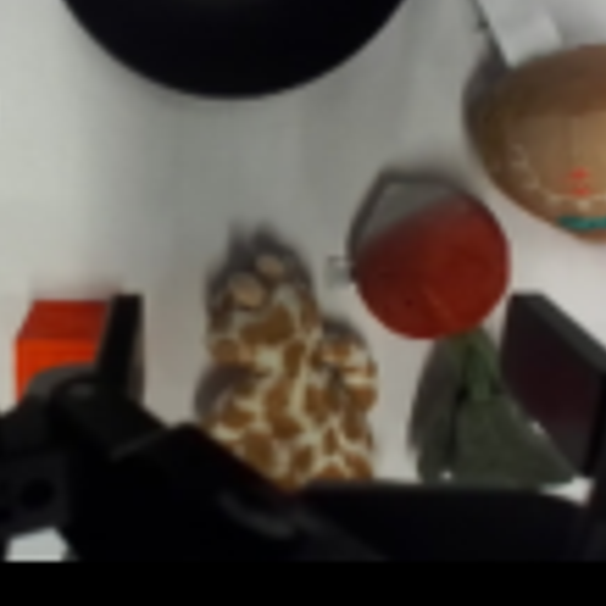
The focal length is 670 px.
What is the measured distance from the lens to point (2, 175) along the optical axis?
0.359 m

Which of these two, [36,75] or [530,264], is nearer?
[36,75]

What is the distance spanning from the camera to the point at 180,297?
407 mm

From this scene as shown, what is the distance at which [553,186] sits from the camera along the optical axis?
33.4cm

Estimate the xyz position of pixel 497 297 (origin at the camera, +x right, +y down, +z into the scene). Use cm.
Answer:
(9.7, -0.4, 36.2)

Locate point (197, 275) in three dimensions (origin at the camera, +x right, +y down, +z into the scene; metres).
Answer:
(-0.064, -0.017, 0.403)

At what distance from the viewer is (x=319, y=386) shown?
39.5 cm

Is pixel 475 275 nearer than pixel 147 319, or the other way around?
pixel 475 275

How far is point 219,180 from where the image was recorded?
0.381m

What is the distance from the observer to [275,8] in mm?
343

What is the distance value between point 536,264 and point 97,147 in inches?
10.76

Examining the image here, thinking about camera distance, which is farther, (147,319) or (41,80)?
(147,319)

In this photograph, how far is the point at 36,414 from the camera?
0.344 ft

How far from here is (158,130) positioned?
0.363m

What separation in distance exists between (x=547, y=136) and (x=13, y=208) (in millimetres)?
285

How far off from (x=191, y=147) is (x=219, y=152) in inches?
0.64

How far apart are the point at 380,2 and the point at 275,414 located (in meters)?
0.224

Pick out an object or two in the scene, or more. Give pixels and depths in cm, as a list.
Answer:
- red cube (69, 341): 35.4 cm
- tan round-headed doll (592, 136): 32.0 cm
- spotted giraffe-patterned plush (286, 375): 38.2 cm
- red ball (425, 252): 34.3 cm
